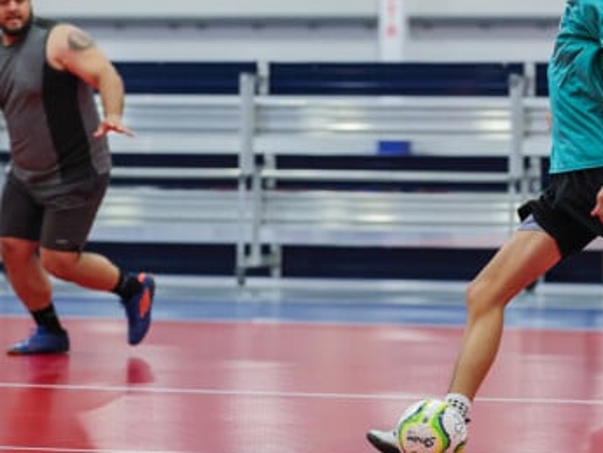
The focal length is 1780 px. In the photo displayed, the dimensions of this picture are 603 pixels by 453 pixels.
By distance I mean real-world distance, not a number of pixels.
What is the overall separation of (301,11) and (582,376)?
24.8m

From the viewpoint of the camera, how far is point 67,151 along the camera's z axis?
9.35 m

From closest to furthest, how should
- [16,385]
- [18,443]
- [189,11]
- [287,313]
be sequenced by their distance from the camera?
[18,443]
[16,385]
[287,313]
[189,11]

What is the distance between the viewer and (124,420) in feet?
24.1

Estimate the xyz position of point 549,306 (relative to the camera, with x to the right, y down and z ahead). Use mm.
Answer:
(1794, 581, 12915)

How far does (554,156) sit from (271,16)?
27260mm

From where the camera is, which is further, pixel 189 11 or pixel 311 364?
pixel 189 11

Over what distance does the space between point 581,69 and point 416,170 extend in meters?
7.59

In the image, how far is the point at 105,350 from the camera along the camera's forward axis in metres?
9.95

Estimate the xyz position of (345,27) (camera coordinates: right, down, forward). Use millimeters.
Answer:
(810, -3698, 32998)

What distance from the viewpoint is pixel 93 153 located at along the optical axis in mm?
9414

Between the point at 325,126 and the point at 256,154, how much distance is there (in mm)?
645

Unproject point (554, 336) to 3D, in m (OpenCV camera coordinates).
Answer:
(1.54, 0.67, 10.83)

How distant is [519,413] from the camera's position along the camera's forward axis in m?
7.59

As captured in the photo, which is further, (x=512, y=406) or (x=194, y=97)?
(x=194, y=97)

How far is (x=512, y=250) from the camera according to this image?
6.27 m

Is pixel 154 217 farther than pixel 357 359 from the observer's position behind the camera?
Yes

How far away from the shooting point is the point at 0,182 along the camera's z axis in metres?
14.2

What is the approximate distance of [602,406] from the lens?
7.83m

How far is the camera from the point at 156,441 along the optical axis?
22.3 ft

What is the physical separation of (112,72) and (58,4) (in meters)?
26.0

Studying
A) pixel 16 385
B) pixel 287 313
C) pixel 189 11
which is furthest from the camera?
pixel 189 11

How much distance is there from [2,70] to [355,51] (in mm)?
23849
